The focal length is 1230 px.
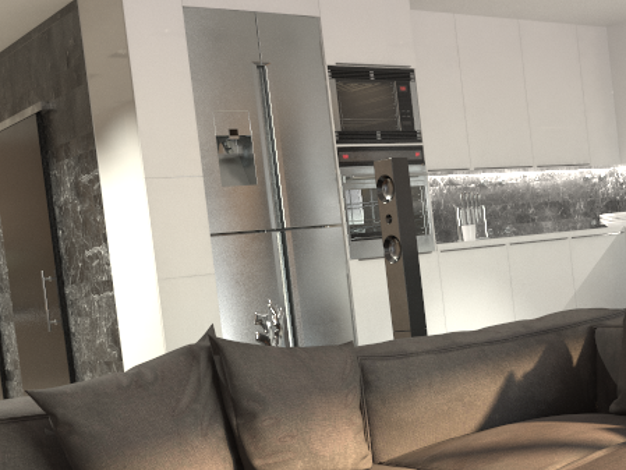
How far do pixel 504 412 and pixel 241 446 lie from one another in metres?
0.89

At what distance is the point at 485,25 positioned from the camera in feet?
27.3

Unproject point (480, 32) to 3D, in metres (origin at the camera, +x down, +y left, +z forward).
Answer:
(-1.36, -1.12, 8.28)

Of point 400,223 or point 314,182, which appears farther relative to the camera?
point 314,182

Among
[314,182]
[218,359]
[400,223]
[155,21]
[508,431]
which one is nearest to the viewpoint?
[218,359]

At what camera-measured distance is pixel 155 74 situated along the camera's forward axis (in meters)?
6.50

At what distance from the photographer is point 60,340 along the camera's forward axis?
7.72 meters

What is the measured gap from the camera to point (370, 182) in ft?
23.8

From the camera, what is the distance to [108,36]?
262 inches

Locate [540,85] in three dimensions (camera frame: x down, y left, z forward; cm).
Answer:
(-106, -159, 859)

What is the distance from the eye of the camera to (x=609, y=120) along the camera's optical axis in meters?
9.02

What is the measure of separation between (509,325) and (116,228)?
350 cm

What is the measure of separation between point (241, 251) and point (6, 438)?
3.78 meters

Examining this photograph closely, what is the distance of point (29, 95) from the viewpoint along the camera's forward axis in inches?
310

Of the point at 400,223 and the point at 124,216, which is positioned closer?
the point at 400,223

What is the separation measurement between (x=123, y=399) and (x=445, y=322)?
15.7 feet

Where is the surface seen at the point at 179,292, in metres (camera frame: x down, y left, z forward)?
(0.30, 0.66, 6.46)

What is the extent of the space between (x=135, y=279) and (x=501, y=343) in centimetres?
336

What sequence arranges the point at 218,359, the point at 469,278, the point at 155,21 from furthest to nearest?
1. the point at 469,278
2. the point at 155,21
3. the point at 218,359

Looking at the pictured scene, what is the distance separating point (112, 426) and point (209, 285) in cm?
370

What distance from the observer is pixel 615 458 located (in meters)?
2.70

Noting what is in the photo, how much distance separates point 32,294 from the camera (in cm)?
812

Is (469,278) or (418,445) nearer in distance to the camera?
(418,445)
